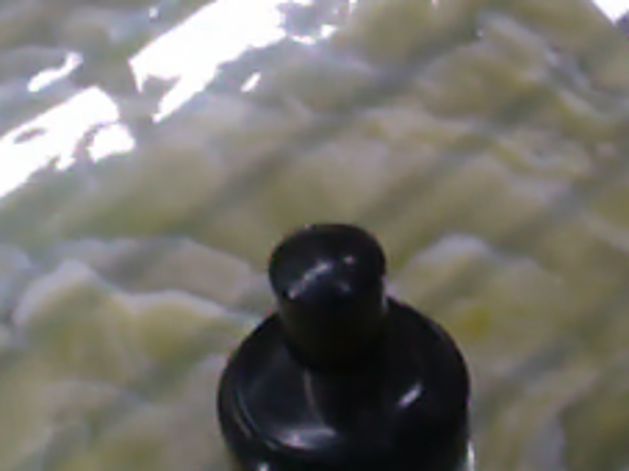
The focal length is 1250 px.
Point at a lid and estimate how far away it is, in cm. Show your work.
Position in the image: (342, 394)
Edges: (223, 376), (466, 376)
Size in the image = 466 - 223 = 243 px
Physical size ≈ 6.1 cm
Depth = focal length * physical size / size in the image = 1250 * 6.1 / 243 = 31.4 cm
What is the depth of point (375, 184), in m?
0.452
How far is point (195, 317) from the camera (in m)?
0.434
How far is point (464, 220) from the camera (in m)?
0.448
